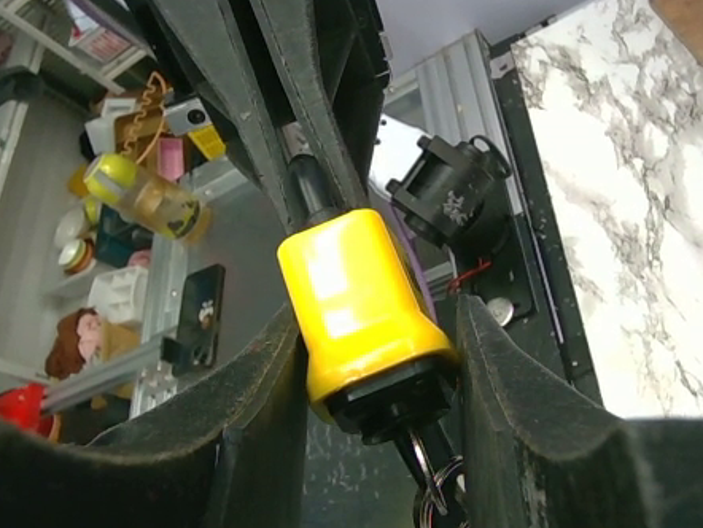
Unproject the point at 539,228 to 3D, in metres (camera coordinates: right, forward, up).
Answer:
(0.188, 0.608, 0.036)

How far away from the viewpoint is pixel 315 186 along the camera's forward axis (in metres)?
0.144

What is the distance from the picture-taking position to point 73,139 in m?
2.896

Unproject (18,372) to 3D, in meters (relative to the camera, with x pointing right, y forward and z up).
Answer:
(-0.978, 1.960, -0.318)

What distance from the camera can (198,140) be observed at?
1.984 metres

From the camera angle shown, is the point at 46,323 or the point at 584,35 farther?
the point at 46,323

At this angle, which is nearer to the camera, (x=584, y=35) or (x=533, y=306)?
(x=533, y=306)

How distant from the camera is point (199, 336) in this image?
839 millimetres

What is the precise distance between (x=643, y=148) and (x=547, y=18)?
261 mm

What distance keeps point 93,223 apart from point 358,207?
2527 millimetres

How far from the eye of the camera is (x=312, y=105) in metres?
0.149

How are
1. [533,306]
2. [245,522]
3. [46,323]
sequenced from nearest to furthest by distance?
1. [245,522]
2. [533,306]
3. [46,323]

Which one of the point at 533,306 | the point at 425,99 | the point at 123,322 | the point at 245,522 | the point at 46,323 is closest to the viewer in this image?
the point at 245,522

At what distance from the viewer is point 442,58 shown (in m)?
0.783

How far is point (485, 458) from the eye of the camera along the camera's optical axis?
0.085 meters

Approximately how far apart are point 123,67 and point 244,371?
8.475 ft

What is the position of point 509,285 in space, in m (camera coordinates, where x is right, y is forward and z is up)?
(0.153, 0.593, -0.021)

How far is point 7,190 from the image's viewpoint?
2558 mm

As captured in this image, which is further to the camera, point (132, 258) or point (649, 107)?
point (132, 258)

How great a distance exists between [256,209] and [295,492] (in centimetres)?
78.9

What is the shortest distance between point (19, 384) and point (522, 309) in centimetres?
184.3

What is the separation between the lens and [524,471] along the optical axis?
0.056 m

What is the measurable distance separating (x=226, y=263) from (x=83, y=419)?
30.7 cm
